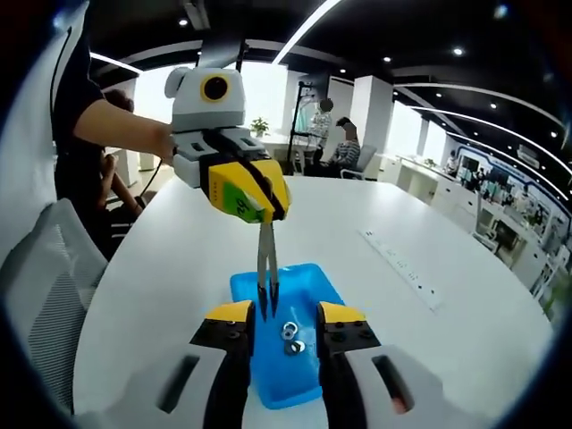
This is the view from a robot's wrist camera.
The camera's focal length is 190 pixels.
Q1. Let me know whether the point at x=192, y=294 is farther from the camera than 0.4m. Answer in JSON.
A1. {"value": false}

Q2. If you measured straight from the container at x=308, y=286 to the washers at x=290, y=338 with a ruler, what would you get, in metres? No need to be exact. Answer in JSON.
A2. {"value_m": 0.09}

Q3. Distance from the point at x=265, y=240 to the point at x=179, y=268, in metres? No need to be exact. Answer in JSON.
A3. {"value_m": 0.25}

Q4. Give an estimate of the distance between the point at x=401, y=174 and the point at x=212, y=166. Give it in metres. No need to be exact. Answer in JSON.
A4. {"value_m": 3.20}

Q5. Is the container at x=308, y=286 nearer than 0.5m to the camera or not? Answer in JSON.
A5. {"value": true}

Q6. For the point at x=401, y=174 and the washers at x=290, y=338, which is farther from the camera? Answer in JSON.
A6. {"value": "point at x=401, y=174"}

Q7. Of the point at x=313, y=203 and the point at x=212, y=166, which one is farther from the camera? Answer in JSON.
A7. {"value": "point at x=313, y=203"}

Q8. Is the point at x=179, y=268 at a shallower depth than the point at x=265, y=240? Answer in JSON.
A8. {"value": false}

